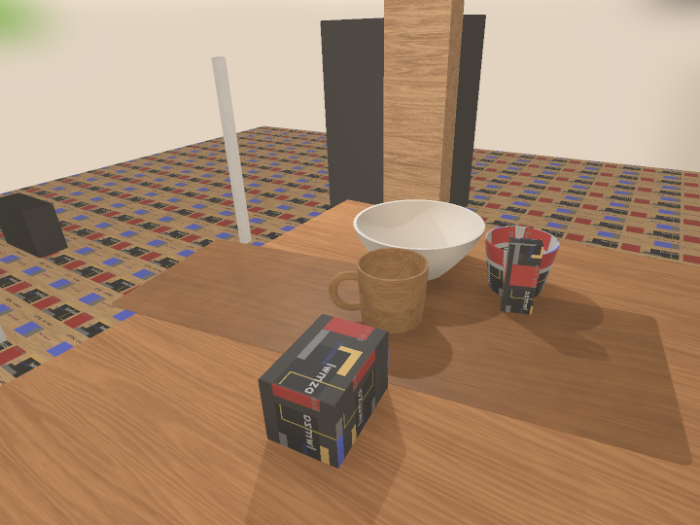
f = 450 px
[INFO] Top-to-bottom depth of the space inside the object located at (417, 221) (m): 0.06
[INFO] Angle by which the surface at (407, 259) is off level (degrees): 88
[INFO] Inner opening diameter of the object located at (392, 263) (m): 0.08
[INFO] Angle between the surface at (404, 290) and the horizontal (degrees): 87
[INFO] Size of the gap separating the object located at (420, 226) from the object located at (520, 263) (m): 0.05
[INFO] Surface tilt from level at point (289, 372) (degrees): 0
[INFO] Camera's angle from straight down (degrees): 63
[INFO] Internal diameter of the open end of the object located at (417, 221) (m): 0.17
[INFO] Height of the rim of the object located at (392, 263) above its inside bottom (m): 0.07
